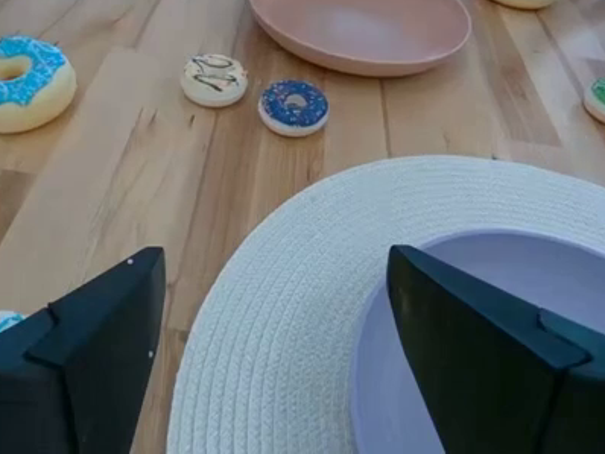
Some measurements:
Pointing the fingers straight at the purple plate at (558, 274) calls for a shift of 159 mm to the right and 76 mm down.
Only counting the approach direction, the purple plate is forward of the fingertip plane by 130 mm.
